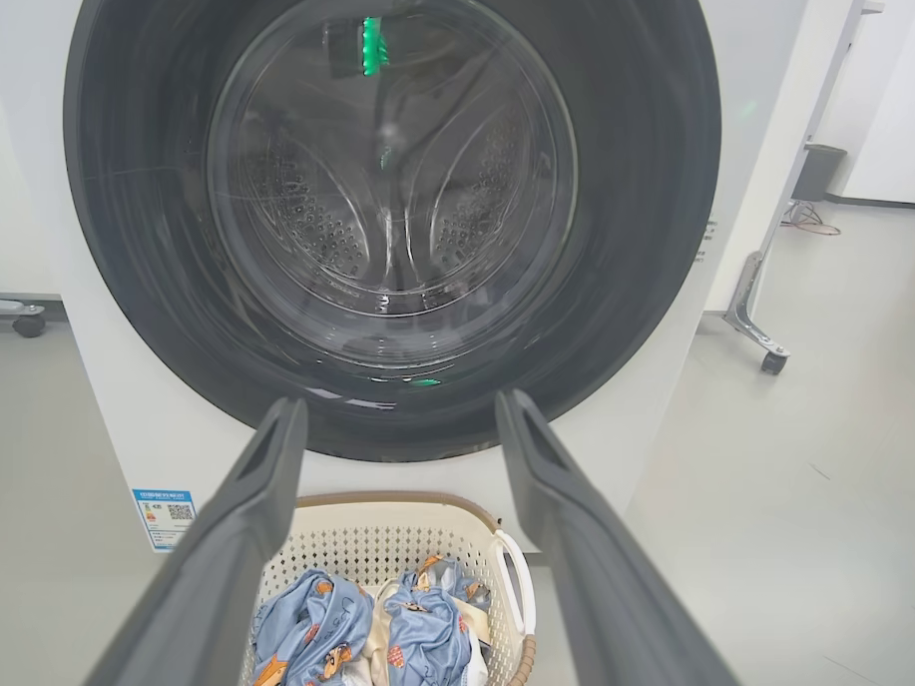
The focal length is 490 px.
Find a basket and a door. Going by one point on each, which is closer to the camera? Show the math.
Basket: at (351, 546), depth: about 56.0 cm
Door: at (152, 218), depth: about 36.9 cm
Compare the depths: 36.9 < 56.0
Closer to the camera: door
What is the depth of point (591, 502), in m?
0.086
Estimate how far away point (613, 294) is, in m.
0.405
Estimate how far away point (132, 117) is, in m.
0.329
